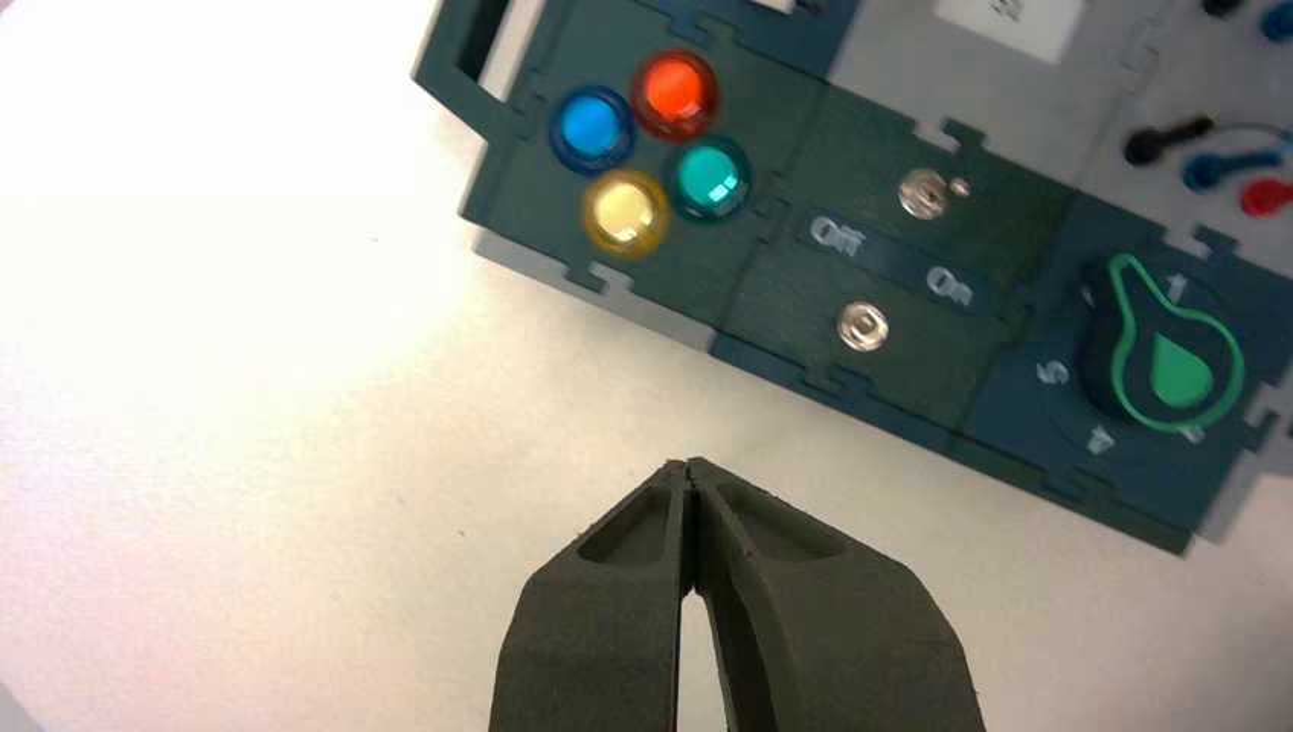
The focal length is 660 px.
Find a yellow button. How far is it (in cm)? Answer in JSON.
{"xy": [625, 206], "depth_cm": 24.7}
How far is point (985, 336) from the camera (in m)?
0.249
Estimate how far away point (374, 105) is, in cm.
33.9
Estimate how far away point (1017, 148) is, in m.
0.242
